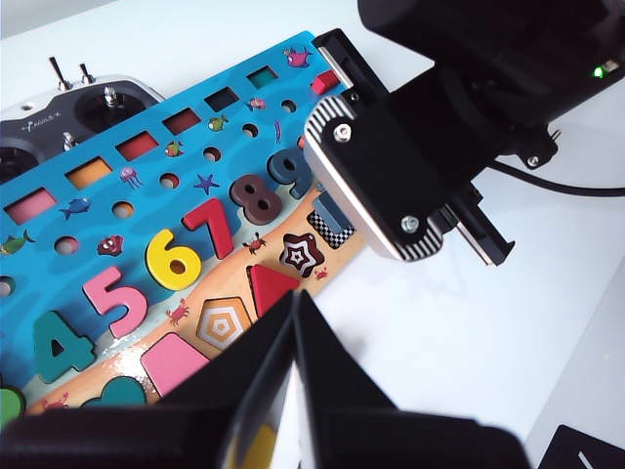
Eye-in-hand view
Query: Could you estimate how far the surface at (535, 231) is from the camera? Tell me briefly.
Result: Estimated at 40.4cm.
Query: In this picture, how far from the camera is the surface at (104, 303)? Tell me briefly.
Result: The depth is 27.9cm.
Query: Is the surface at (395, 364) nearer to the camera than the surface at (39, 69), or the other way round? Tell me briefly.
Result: That would be the surface at (395, 364).
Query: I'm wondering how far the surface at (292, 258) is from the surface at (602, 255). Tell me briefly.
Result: It comes to 28.0cm.
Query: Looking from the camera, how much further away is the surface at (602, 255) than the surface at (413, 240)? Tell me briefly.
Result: By about 22.4cm.
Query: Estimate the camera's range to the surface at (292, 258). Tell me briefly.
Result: 33.6cm or so.
